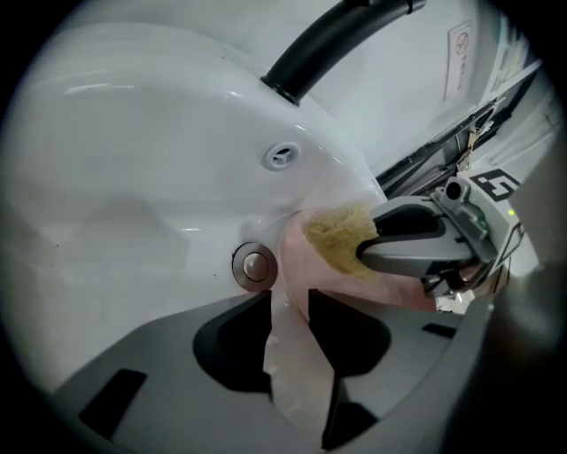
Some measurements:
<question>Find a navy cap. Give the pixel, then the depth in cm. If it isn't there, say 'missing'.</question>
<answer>missing</answer>
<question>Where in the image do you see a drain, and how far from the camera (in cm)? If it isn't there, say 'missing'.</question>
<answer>253,265, 15.2 centimetres</answer>
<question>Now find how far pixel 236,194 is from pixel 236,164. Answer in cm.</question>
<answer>3.2 centimetres.</answer>
